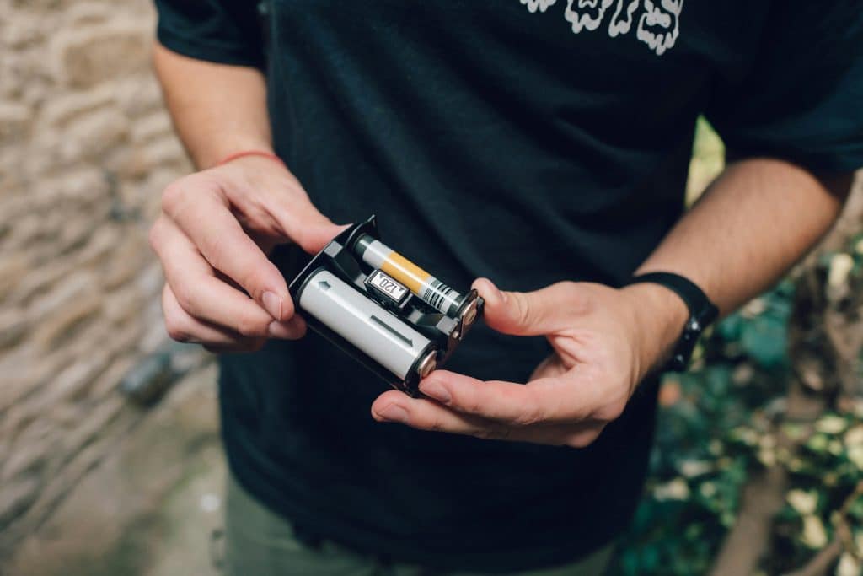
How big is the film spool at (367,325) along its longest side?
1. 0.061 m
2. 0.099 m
1. 0.061 m
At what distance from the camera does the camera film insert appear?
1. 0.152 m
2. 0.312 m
2. 0.312 m
